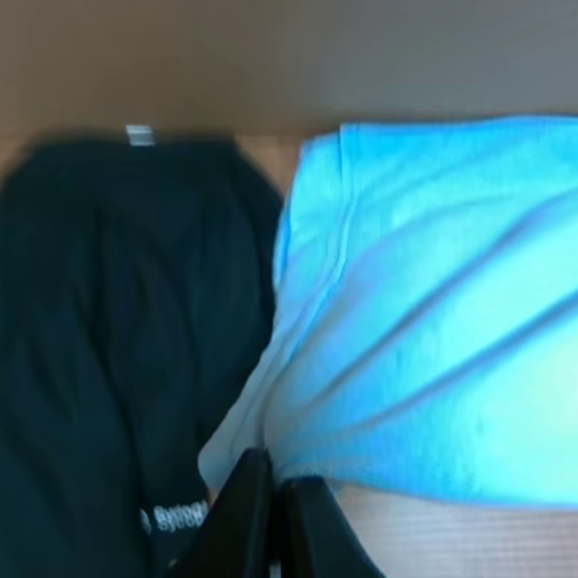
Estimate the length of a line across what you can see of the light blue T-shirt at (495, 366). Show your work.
Actual span: about 30.9 cm
Edge pixels: (495, 121), (495, 501)
Apparent span = 501 - 121 = 380 px
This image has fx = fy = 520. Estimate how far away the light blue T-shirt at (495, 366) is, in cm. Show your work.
Distance from the camera = focal length * actual span / apparent span = 520 * 30.9 / 380 = 42.3 cm
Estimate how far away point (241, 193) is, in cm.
47.1
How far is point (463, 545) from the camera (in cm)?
39.0
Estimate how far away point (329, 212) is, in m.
0.456
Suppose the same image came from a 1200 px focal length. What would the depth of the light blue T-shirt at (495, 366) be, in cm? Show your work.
Distance from the camera = focal length * actual span / apparent span = 1200 * 30.9 / 380 = 97.6 cm
